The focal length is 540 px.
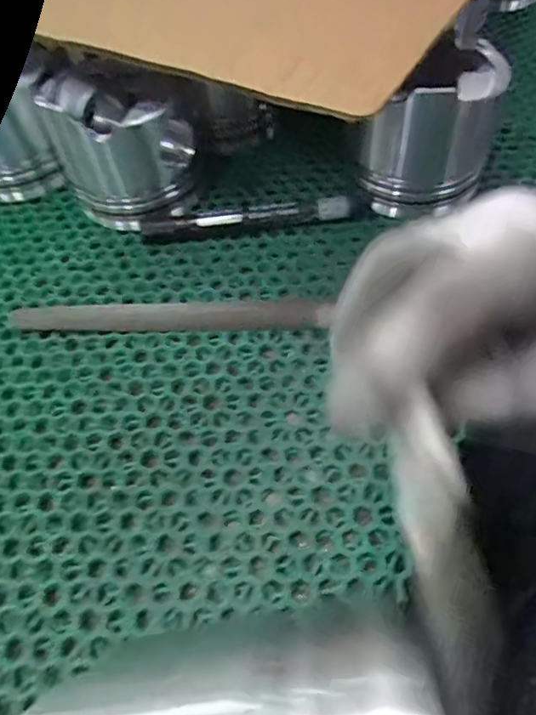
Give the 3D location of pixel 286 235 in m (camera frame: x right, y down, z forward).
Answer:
(0.012, -0.079, 0.348)

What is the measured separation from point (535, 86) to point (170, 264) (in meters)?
0.329

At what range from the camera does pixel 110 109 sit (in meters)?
0.365

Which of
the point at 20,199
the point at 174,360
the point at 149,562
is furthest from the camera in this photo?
the point at 20,199

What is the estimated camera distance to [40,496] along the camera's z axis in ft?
0.870

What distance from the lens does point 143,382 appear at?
11.68 inches

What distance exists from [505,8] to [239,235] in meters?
0.377

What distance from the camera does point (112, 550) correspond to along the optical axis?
25.0 cm

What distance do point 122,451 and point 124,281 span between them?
0.375ft

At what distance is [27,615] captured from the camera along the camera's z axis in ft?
0.776

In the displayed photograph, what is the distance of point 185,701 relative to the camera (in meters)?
0.130

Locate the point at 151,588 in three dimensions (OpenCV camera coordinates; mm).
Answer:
(-51, 101, 240)

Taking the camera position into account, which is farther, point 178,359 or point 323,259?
point 323,259

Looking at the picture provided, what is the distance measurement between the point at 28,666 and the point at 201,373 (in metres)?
0.151

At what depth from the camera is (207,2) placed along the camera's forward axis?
462 millimetres

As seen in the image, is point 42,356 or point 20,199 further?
point 20,199

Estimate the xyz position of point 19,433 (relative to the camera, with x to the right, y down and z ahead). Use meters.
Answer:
(-0.130, 0.040, 0.285)

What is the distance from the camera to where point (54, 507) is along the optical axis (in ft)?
0.859

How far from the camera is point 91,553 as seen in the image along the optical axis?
24.9 cm

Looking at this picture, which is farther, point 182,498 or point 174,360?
point 174,360

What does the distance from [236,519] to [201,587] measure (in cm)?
3.3

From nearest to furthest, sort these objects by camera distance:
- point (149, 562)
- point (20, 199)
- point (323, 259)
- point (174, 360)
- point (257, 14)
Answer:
point (149, 562), point (174, 360), point (323, 259), point (20, 199), point (257, 14)

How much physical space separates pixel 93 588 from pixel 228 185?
0.272m
